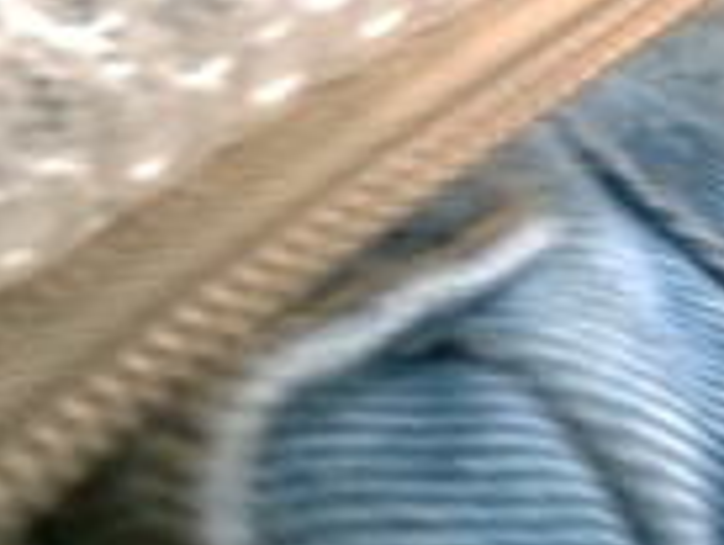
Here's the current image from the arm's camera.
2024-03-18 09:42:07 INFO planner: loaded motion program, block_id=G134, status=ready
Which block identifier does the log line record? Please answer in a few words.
Block G134
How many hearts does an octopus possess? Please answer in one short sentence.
An octopus possesses three hearts.
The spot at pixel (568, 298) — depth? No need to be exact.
I'd say 7 centimetres.
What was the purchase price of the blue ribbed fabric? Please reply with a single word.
Indeterminable
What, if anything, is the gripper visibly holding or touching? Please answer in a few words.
Nothing visible; no gripper in view
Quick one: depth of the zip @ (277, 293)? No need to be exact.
The depth is 7 centimetres.
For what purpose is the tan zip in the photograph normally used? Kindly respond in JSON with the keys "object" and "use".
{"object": "tan zip", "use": "fastening and unfastening two edges of fabric"}
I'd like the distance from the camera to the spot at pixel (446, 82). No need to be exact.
About 7 centimetres.
